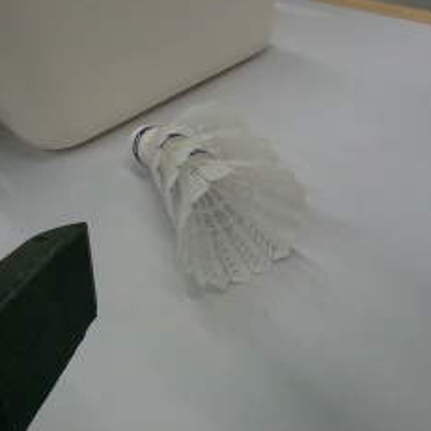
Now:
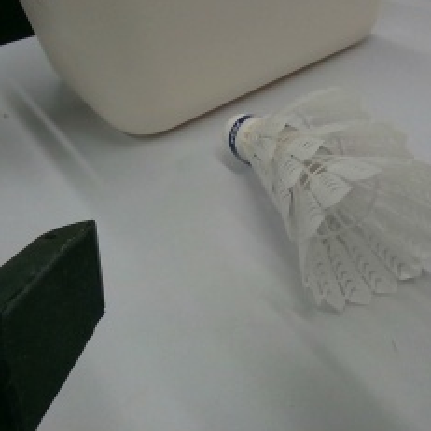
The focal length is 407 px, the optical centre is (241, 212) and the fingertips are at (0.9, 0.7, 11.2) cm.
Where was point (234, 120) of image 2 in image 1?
[136, 131]
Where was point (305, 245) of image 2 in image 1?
[180, 234]
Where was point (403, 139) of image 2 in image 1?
[267, 142]
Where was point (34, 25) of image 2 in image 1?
out of view
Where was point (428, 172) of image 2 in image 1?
[280, 169]
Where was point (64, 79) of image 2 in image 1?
out of view
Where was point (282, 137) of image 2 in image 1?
[173, 145]
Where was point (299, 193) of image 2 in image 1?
[182, 193]
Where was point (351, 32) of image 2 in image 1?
[247, 46]
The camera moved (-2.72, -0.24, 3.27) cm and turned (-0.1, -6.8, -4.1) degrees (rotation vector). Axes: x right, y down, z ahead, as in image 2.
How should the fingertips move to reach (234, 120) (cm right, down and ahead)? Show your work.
Same point in image 1: (136, 131)
Lens distortion: small
With the camera's turn undone = (136, 131) rotated by (0.1, 6.8, 4.1) degrees = (192, 127)
Parallax in x = 192 − 234 = -42 px
Pixels from centre = 192 − 241 = -49 px
Depth = (focal length × move right − pixels from centre × move ahead) / parallax = (407 × (-2.72) − (-49) × 3.27) / (-42) = (-1107.04 − (-160.23)) / (-42) = -946.81 / (-42) = 22.5 cm
Right of the camera = (x − centre x) × depth / focal length = (234 − 241) × 22.5 / 407 = -0.4 cm
Down from the camera = (y − centre y) × depth / focal length = (120 − 212) × 22.5 / 407 = -5.1 cm
Offset = (right, down, depth) − fingertips = (-0.4, -5.1, 22.5) − (0.9, 0.7, 11.2) = (-1.3, -5.8, 11.3) cm
Between the fingers? no
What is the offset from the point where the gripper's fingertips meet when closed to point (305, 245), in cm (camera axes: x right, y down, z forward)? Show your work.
Same point in image 1: (180, 234)
Lens distortion: small
With the camera's turn undone = (180, 234) rotated by (0.1, 6.8, 4.1) degrees = (227, 230)
Parallax in x = 227 − 305 = -78 px
Pixels from centre = 227 − 241 = -14 px
Depth = (focal length × move right − pixels from centre × move ahead) / parallax = (407 × (-2.72) − (-14) × 3.27) / (-78) = (-1107.04 − (-45.78)) / (-78) = -1061.26 / (-78) = 13.6 cm
Right of the camera = (x − centre x) × depth / focal length = (305 − 241) × 13.6 / 407 = 2.1 cm
Down from the camera = (y − centre y) × depth / focal length = (245 − 212) × 13.6 / 407 = 1.1 cm
Offset = (right, down, depth) − fingertips = (2.1, 1.1, 13.6) − (0.9, 0.7, 11.2) = (1.2, 0.4, 2.4) cm
Between the fingers? no
